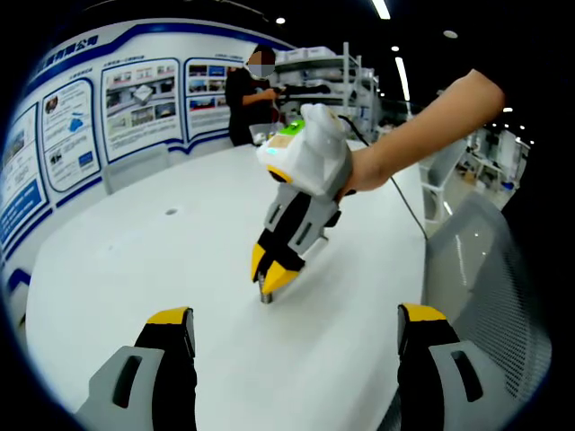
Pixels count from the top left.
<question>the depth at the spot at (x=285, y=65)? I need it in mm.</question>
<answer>Approximately 2193 millimeters.</answer>
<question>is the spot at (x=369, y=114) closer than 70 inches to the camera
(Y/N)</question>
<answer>N</answer>
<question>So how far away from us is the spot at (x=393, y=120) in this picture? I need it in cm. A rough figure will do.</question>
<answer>It's about 412 centimeters away.</answer>
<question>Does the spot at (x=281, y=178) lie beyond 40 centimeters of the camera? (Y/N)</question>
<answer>N</answer>
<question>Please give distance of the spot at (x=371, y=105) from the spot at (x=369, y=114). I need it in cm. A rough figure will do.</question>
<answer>I get 24 centimeters.</answer>
